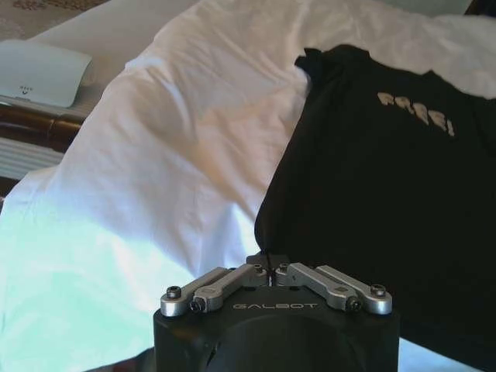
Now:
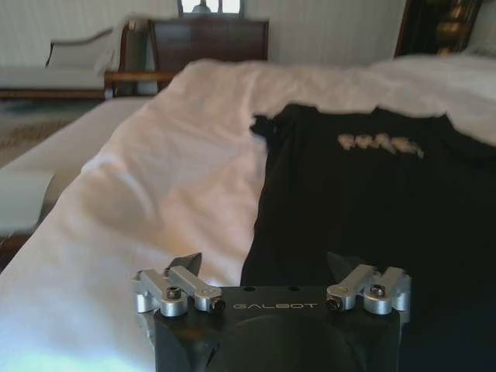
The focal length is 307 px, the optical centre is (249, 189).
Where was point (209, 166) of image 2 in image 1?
[247, 93]
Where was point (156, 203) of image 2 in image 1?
[194, 119]
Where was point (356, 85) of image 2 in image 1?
[414, 39]
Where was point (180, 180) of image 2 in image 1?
[218, 101]
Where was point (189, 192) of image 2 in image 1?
[225, 116]
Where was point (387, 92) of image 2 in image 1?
[444, 56]
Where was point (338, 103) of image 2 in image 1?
[389, 56]
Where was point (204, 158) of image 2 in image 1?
[244, 84]
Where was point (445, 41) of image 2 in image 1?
out of view
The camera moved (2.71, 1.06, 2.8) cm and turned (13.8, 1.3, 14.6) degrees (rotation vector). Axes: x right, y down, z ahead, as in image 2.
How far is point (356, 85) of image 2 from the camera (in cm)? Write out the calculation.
Same point in image 1: (414, 39)
Lens distortion: small
Corrected for the turn = (414, 39) rotated by (-13.8, -1.3, -14.6) degrees = (361, 92)
Parallax in y = 92 − 85 = 7 px, too small to triangulate
Estimated depth ≈ 114.1 cm
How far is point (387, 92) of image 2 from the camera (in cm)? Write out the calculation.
Same point in image 1: (444, 56)
Lens distortion: small
Corrected for the turn = (444, 56) rotated by (-13.8, -1.3, -14.6) degrees = (392, 99)
Parallax in y = 99 − 92 = 7 px, too small to triangulate
Estimated depth ≈ 102.3 cm
